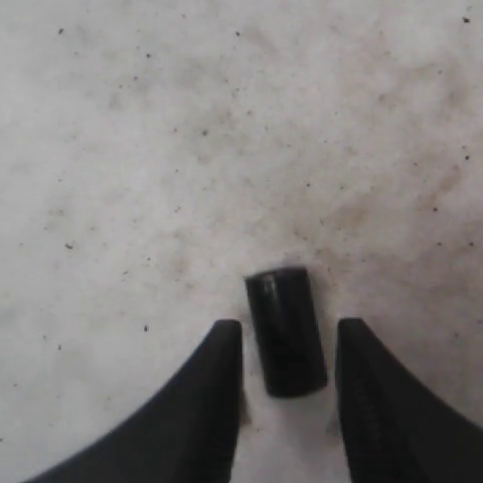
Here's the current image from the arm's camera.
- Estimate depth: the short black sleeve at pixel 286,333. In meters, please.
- 0.133 meters from the camera.
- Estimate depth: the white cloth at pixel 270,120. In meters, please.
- 0.144 meters from the camera.
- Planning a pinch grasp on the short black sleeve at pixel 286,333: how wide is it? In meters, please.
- Just about 0.018 meters.
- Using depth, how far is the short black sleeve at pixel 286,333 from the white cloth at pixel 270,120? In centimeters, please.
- Looks like 6.1 centimeters.
